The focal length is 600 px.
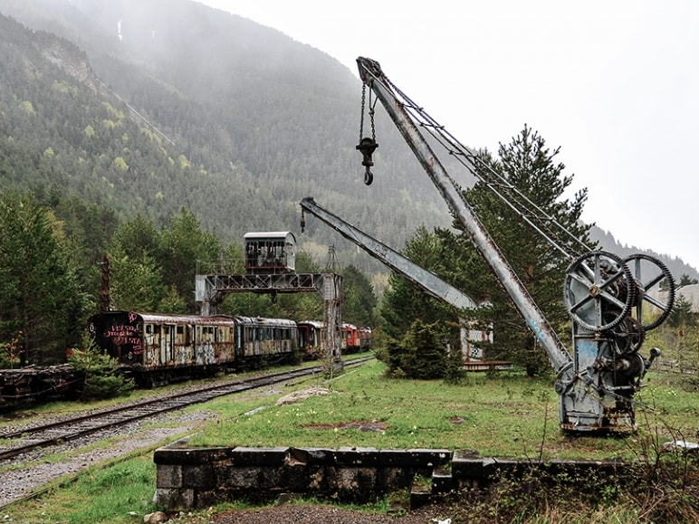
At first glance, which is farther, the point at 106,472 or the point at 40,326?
the point at 40,326

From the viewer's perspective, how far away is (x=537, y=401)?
49.2ft

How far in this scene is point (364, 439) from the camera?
8929 millimetres

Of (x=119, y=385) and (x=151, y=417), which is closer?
(x=151, y=417)

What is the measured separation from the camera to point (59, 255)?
95.3 feet

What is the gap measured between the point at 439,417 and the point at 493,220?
1236 cm

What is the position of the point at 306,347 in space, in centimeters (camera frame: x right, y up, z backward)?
(-346, -684, -4837)

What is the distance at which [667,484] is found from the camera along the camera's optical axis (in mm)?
6337

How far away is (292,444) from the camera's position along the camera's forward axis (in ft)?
27.0

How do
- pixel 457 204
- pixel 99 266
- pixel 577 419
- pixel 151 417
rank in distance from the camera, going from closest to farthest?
pixel 577 419 < pixel 457 204 < pixel 151 417 < pixel 99 266

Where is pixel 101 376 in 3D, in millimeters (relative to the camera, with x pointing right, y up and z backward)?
(-8642, -4013, -20837)

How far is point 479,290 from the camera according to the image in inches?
897

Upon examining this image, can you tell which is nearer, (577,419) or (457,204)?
(577,419)

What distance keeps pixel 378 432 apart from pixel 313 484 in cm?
235

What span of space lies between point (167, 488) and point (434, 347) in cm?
1711

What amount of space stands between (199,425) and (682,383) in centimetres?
1699

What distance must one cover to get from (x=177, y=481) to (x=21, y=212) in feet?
89.4

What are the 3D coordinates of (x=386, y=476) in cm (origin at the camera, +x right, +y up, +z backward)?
(44, -257, -724)

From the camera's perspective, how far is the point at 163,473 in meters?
7.44

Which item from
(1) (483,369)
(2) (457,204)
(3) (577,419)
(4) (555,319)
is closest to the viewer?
(3) (577,419)

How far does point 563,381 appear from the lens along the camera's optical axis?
932 cm

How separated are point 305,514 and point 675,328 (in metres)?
48.1

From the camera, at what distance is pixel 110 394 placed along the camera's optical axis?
21204mm
